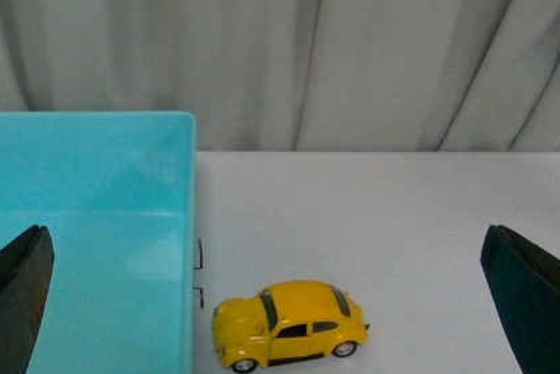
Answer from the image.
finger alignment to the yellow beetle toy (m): right 0.042 / down 0.218
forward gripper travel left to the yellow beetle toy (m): 0.153
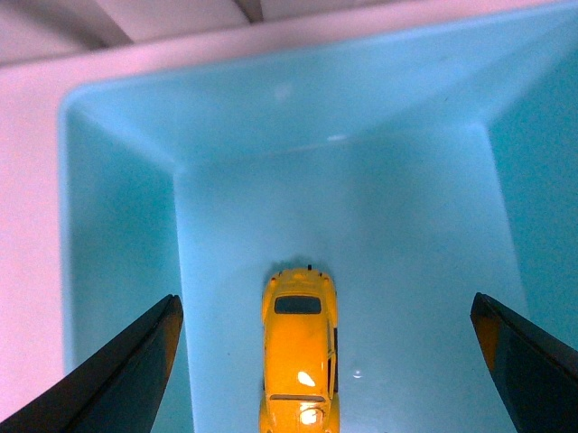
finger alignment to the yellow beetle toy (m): left 0.003 / down 0.087
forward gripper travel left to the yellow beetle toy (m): 0.054
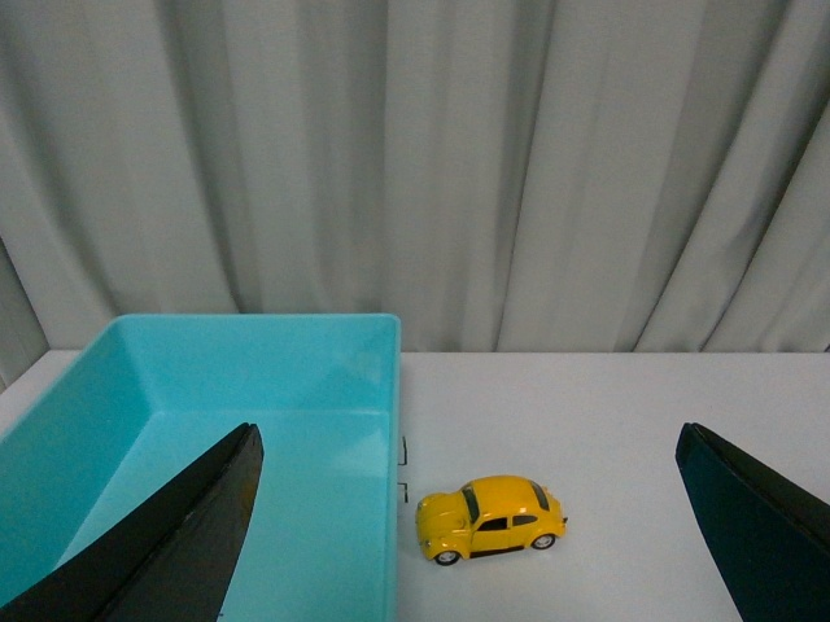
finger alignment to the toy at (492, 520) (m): right 0.043 / down 0.221
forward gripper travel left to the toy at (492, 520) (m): 0.155
